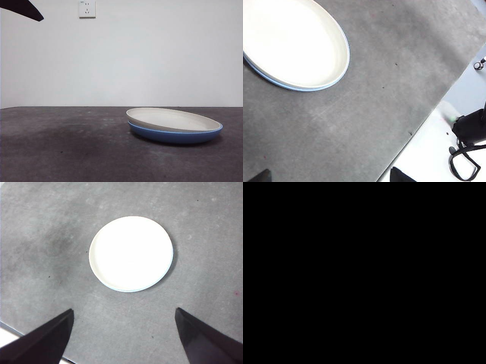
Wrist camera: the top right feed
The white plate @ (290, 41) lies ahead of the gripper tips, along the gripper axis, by 33 cm.
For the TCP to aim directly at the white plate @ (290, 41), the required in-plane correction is 7 cm left and 6 cm up.
